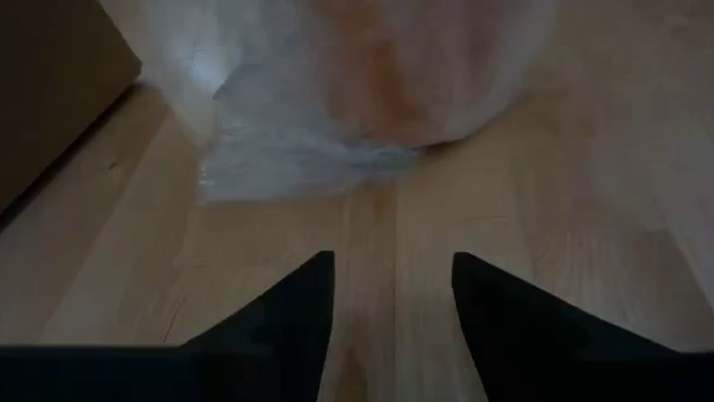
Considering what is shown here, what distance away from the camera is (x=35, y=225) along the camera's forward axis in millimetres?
176

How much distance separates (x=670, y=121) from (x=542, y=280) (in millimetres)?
95

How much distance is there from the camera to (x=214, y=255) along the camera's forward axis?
145 millimetres

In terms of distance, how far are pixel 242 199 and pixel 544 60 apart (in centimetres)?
15.9

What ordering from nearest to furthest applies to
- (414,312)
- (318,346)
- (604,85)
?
(318,346) → (414,312) → (604,85)

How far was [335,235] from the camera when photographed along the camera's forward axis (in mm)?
142

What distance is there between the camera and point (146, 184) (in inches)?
6.99

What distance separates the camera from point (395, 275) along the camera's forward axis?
127 mm

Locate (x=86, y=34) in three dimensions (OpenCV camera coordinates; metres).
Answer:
(-0.143, -0.088, 0.196)

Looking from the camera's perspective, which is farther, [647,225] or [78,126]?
[78,126]

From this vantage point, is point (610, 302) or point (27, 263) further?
point (27, 263)

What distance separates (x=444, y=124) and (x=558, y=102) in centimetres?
5.5

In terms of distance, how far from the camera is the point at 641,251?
11.7 cm

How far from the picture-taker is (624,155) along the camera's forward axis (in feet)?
0.468

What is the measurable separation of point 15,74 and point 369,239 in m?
0.176

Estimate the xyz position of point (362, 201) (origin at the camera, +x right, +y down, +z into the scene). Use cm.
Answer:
(0.2, 0.0, 15.0)

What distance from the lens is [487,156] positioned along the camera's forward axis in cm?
15.3

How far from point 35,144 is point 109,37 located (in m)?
0.073

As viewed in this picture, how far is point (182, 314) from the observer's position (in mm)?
132

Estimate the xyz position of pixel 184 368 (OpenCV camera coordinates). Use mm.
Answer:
(-16, 16, 34)

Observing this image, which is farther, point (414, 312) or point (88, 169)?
point (88, 169)

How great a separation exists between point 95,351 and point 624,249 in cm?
13.9

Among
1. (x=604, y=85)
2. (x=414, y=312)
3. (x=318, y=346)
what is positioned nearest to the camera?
(x=318, y=346)
